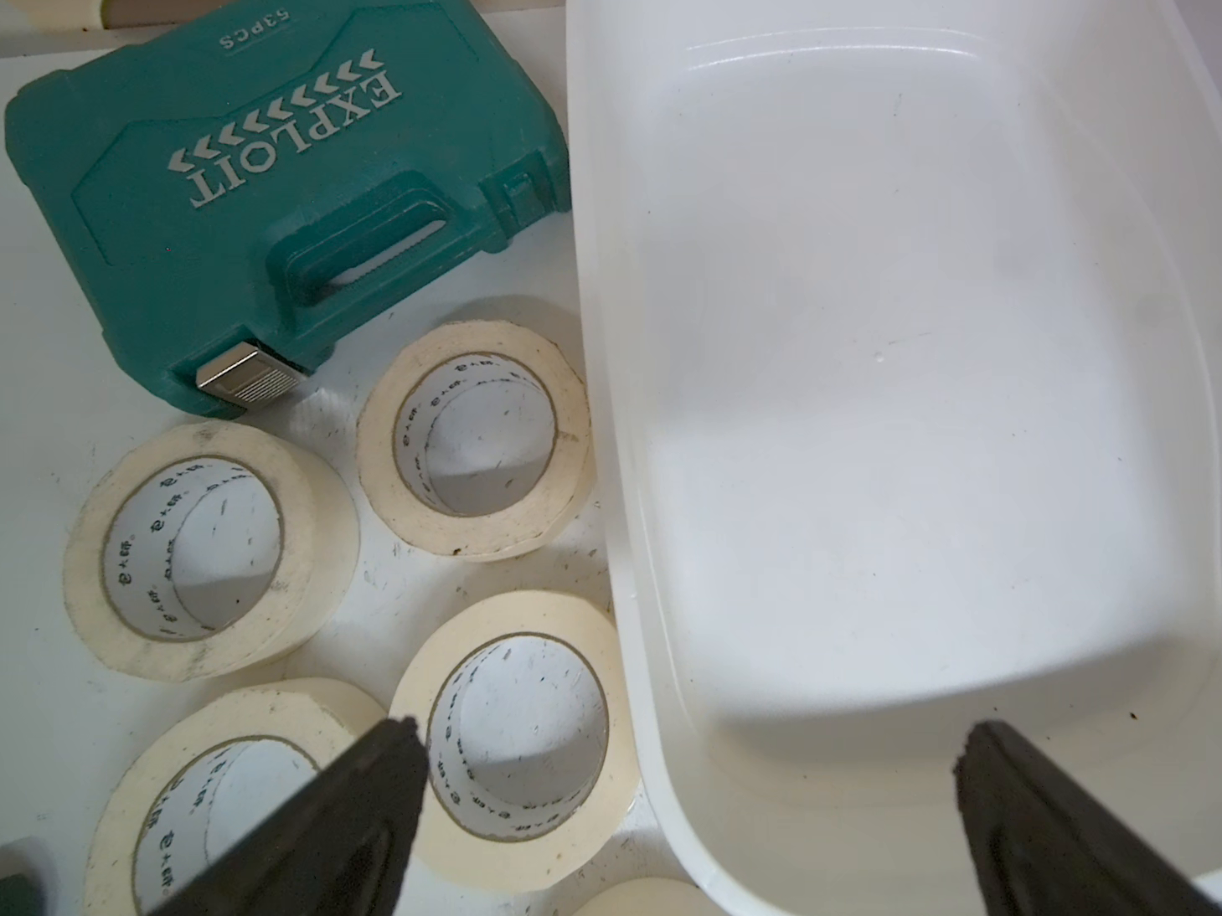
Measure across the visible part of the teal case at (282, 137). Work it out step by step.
Actual size: about 18.3 cm
Edge pixels: (216, 10), (375, 314)
Apparent size = sqrt((375 - 216)^2 + (314 - 10)^2) = 343 px
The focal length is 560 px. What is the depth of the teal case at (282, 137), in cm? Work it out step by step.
Distance from the camera = focal length * actual size / apparent size = 560 * 18.3 / 343 = 29.9 cm
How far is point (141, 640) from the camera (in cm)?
25.1
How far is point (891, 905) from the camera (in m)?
0.20
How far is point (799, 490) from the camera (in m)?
0.32
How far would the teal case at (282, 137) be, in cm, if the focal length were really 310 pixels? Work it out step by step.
Distance from the camera = focal length * actual size / apparent size = 310 * 18.3 / 343 = 16.5 cm
